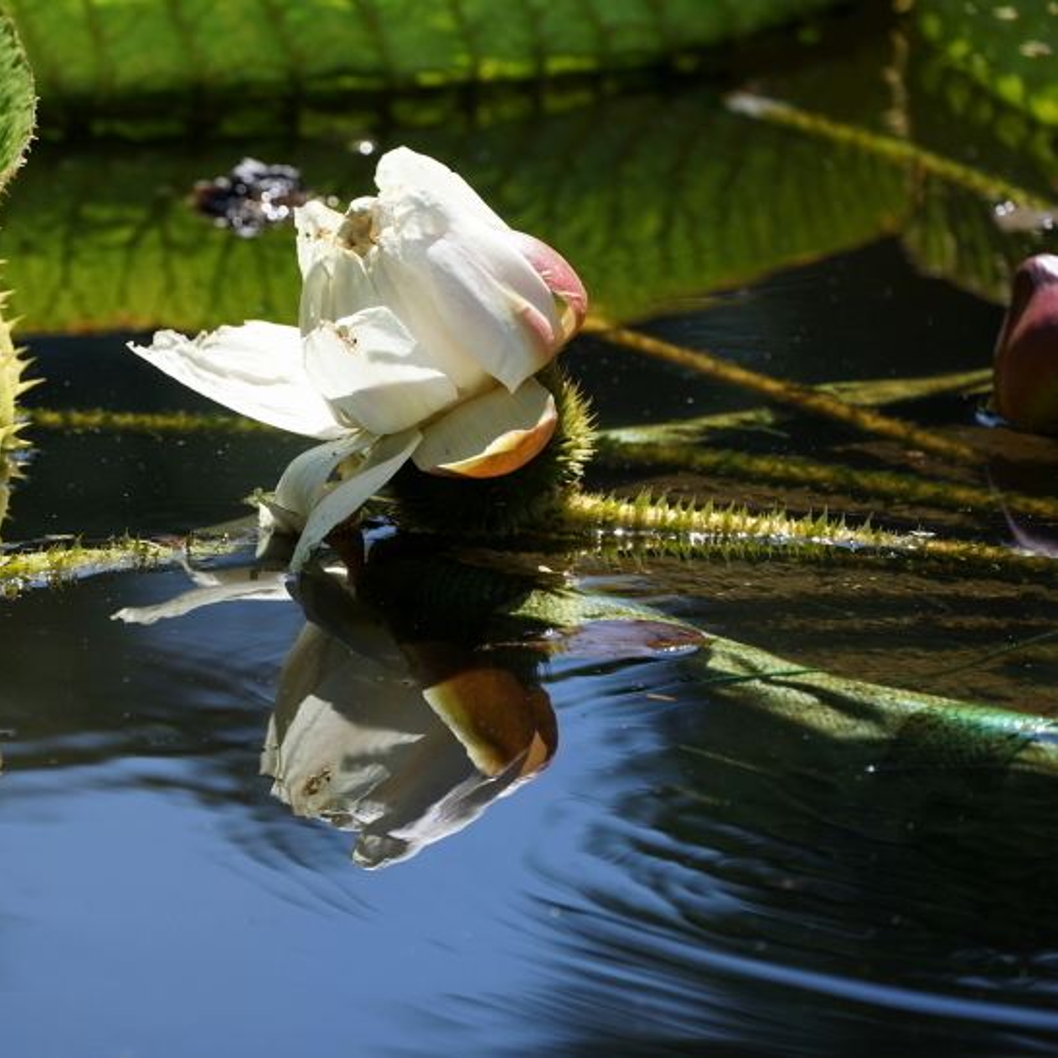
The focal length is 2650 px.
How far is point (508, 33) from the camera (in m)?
2.064
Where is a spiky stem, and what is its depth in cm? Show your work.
Location: (787, 394)
Endpoints: (586, 328), (981, 460)
Apparent size = sqrt((981 - 586)**2 + (460 - 328)**2) = 416 px
Physical size ~ 22.2 cm
Depth = focal length * physical size / apparent size = 2650 * 22.2 / 416 = 141.4 cm
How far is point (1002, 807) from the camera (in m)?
1.000
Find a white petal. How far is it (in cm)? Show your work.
Location: (248, 374)
Endpoints: (154, 336), (345, 429)
Apparent size = sqrt((345 - 154)**2 + (429 - 336)**2) = 212 px
Physical size ~ 9.5 cm
Depth = focal length * physical size / apparent size = 2650 * 9.5 / 212 = 118.8 cm
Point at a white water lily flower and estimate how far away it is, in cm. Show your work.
Location: (396, 345)
Endpoints: (268, 423), (547, 248)
Apparent size = sqrt((547 - 268)**2 + (423 - 248)**2) = 329 px
Physical size ~ 14.0 cm
Depth = focal length * physical size / apparent size = 2650 * 14.0 / 329 = 112.8 cm
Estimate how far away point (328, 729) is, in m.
1.060
